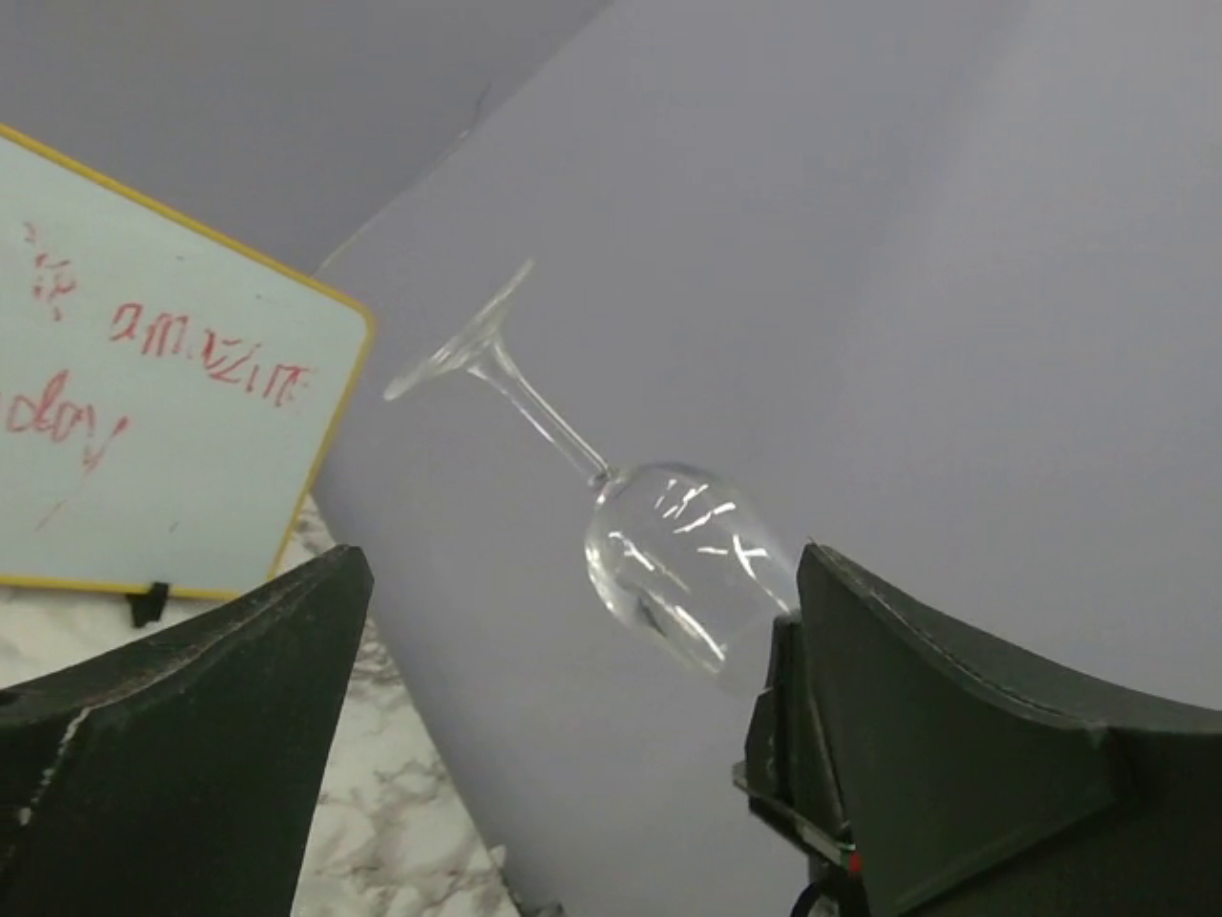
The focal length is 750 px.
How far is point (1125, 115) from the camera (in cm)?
56.8
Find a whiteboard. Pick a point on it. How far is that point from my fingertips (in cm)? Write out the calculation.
Where the fingertips would meet: pixel (583, 562), depth ≈ 14.9 cm
Whiteboard: pixel (180, 371), depth ≈ 55.1 cm
Forward = object depth − fingertip depth = 55.1 − 14.9 = 40.2 cm
Right of the fingertips ≈ -31.8 cm
Down from the fingertips ≈ -9.0 cm
Total distance = √(forward² + right² + down²) = √(40.2² + (-31.8)² + (-9.0)²) = 52.0 cm
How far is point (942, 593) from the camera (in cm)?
63.4
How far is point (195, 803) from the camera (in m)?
0.086
